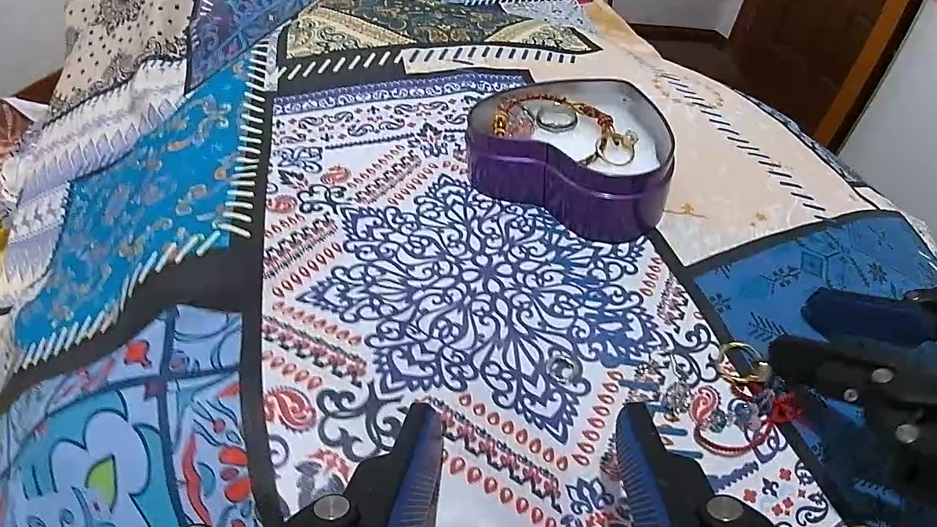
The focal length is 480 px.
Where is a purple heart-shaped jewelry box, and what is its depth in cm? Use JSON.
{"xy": [605, 208], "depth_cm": 19.8}
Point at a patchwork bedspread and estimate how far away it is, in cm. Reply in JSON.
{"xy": [256, 254], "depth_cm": 16.3}
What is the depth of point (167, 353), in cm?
12.0
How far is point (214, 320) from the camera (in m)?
0.136
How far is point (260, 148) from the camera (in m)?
0.221
